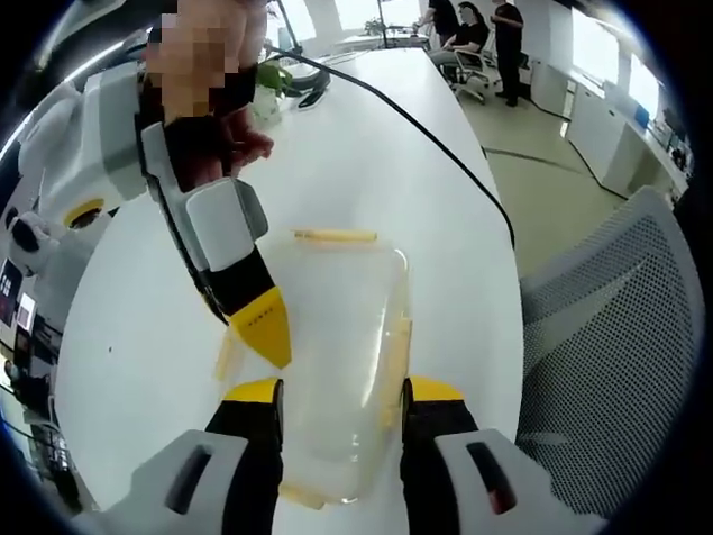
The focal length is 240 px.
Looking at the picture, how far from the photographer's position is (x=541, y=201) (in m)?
1.130

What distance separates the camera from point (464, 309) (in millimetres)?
197

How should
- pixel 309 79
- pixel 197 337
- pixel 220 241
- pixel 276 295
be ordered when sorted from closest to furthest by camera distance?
pixel 220 241, pixel 276 295, pixel 197 337, pixel 309 79

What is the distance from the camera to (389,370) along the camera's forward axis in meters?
0.183

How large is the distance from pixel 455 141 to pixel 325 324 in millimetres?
348

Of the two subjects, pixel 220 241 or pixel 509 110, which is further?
pixel 509 110

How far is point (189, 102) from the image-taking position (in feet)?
0.198

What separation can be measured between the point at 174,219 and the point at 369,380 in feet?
0.580

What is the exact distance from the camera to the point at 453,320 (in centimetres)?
19.4

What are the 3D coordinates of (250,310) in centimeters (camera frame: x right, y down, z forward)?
(-4.8, 2.0, 10.1)

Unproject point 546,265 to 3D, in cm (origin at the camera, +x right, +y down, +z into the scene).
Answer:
(17.3, -0.2, 16.6)

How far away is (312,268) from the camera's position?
0.249 m

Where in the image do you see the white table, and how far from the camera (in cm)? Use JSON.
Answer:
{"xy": [368, 155], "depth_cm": 34.0}

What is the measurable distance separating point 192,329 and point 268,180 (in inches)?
10.20

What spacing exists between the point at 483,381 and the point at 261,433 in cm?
17.4

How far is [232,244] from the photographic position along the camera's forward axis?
0.282 ft

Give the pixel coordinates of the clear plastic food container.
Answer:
(335, 357)

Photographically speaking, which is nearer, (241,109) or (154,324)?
(241,109)

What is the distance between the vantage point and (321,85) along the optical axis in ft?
1.867
